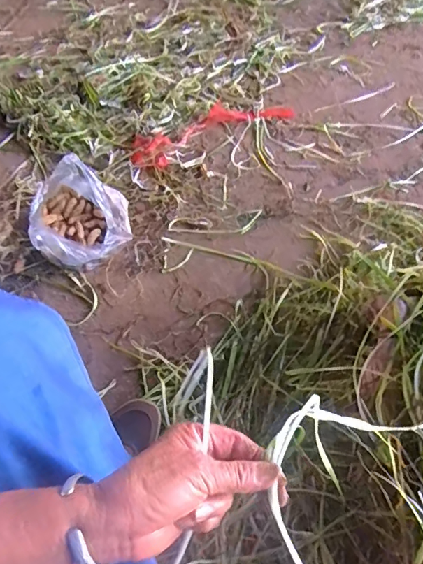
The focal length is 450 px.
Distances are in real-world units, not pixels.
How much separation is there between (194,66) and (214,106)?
0.736 feet

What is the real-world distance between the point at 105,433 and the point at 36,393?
15.2 centimetres

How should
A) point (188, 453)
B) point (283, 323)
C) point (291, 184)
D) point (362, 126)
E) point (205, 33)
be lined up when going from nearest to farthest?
point (188, 453) < point (283, 323) < point (291, 184) < point (362, 126) < point (205, 33)

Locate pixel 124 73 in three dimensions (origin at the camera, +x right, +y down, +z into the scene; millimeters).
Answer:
(-232, -555, 1267)

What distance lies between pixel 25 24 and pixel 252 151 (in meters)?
1.011

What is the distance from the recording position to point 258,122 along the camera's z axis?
3.934 feet

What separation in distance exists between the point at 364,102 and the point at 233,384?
0.914 m

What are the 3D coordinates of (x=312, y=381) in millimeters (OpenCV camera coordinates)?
(145, 144, 630)

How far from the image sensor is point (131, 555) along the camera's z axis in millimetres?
292

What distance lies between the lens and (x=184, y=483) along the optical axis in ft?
0.958

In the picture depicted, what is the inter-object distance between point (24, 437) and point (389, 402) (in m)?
0.402

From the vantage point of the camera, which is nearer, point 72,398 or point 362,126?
point 72,398

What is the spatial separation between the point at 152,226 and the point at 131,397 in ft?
1.264

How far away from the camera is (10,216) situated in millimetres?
1011

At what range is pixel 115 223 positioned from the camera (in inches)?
36.57

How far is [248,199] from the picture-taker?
1.031 meters

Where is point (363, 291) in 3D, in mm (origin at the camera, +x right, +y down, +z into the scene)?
(245, 15, 711)

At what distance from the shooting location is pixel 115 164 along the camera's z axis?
109.8 cm

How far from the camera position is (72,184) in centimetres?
96.3

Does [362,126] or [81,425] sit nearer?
[81,425]

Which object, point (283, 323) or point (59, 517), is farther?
point (283, 323)

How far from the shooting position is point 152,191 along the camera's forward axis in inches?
41.08

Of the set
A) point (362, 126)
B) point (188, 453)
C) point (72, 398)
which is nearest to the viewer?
point (188, 453)
